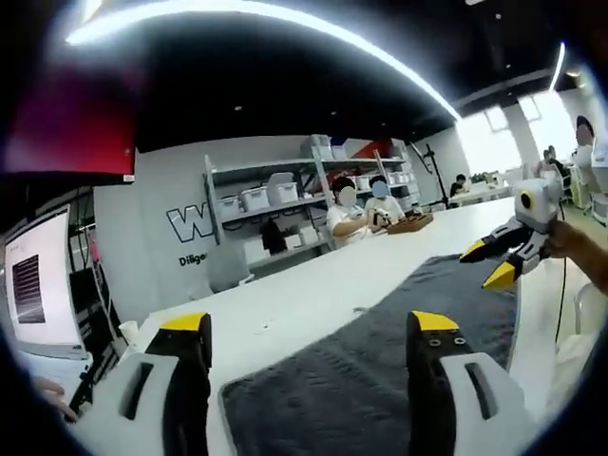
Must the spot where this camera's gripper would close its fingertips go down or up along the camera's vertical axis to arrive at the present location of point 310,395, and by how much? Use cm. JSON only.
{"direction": "down", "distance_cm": 18.0}

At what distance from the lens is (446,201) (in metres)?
1.808

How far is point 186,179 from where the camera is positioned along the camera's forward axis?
2.328 meters

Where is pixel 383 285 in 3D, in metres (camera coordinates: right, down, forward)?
(0.219, 0.167, 0.539)

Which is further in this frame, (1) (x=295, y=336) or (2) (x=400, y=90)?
(2) (x=400, y=90)

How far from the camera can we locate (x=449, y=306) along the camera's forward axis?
0.952 feet

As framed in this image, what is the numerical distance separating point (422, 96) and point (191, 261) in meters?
4.970

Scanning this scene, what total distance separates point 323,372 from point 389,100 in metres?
4.102

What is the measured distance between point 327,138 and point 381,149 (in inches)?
87.93

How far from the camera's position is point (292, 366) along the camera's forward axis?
0.281m

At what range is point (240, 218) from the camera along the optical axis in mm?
2070

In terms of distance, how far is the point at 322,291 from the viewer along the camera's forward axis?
0.641 m

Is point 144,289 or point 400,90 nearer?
point 144,289

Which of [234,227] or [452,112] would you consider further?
[452,112]

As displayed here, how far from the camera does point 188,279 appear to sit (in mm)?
2178

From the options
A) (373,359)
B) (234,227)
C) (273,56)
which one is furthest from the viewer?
(234,227)

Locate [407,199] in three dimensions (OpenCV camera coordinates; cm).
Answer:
(232.7, -67.7, 427.8)

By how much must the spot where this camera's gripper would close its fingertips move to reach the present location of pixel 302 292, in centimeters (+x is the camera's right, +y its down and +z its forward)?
(-1.5, 17.5, 55.8)

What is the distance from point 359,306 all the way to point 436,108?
5.198m

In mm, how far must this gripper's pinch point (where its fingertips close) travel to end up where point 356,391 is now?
190

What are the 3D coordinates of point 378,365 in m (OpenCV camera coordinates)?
(0.103, 0.199, 0.228)

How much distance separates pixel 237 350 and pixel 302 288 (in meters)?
0.387

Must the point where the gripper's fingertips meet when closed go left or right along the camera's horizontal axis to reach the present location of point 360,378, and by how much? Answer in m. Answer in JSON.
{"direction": "right", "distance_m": 0.076}

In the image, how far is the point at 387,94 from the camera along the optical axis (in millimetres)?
2810

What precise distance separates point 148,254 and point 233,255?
1243 millimetres

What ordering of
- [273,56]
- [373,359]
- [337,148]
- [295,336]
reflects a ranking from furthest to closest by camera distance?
[337,148] > [273,56] > [295,336] > [373,359]

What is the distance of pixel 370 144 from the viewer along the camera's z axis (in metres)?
4.565
